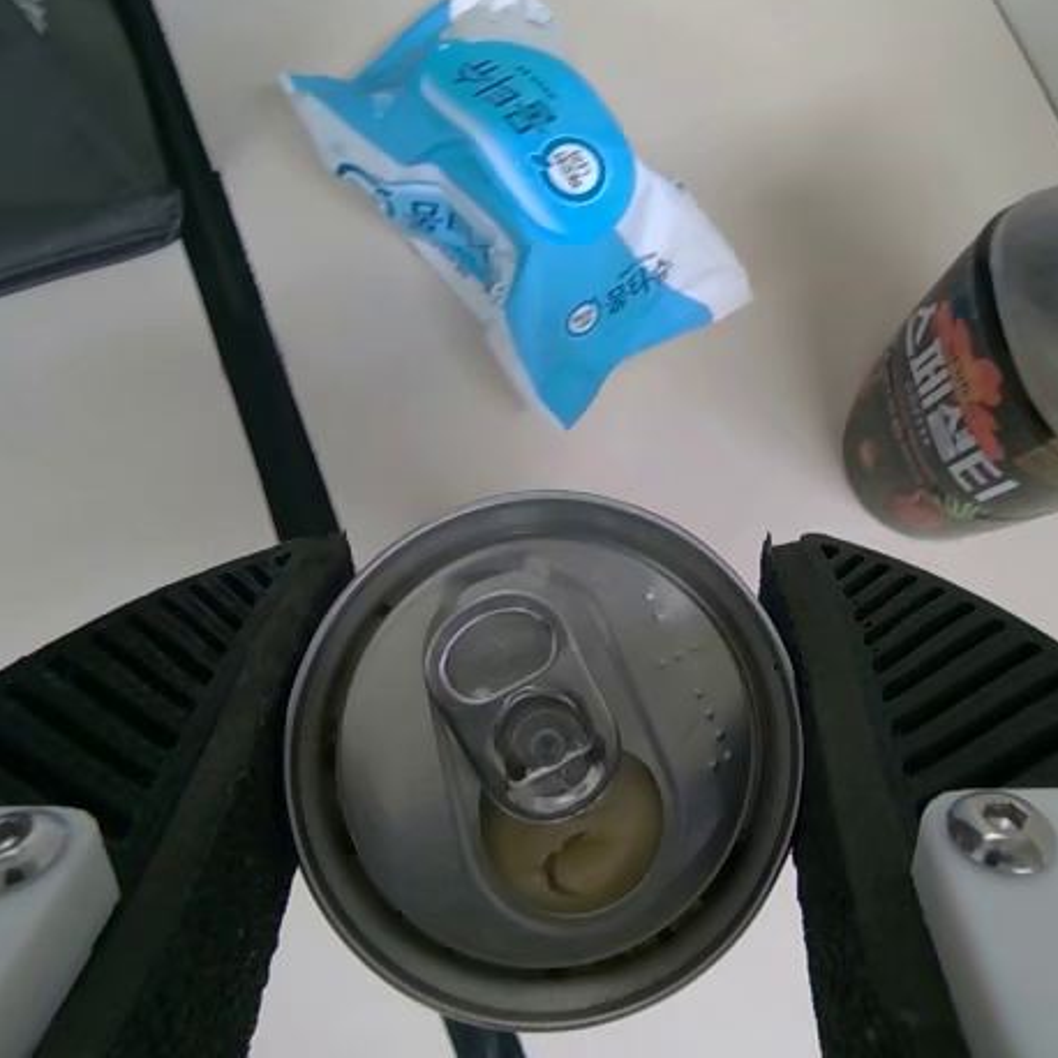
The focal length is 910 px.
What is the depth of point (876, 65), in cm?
34.2
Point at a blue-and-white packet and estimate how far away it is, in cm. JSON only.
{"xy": [585, 259], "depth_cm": 25.8}
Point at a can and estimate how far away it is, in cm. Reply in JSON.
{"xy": [544, 740], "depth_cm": 9.3}
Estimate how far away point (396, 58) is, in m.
0.28
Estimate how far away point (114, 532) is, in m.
0.28
